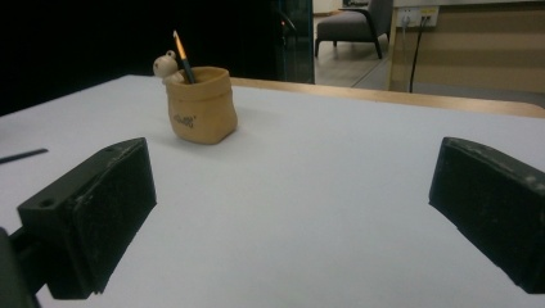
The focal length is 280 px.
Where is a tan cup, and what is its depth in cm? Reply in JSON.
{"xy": [201, 108], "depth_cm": 31.6}
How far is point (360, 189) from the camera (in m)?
0.24
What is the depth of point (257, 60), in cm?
156.8
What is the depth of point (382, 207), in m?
0.22
